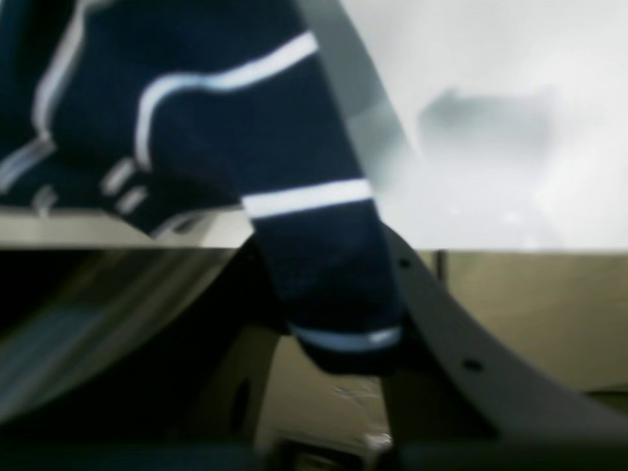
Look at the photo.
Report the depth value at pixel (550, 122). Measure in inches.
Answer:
The camera is 4.7 inches from pixel (550, 122).
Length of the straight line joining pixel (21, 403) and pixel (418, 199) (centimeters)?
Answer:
Roughly 28.7 centimeters in a straight line.
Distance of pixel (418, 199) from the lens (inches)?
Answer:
Pixel (418, 199) sits about 5.8 inches away.
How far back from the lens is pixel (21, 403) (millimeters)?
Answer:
The depth is 242 millimeters.
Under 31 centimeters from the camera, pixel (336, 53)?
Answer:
Yes.
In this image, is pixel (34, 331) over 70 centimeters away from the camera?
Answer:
No.
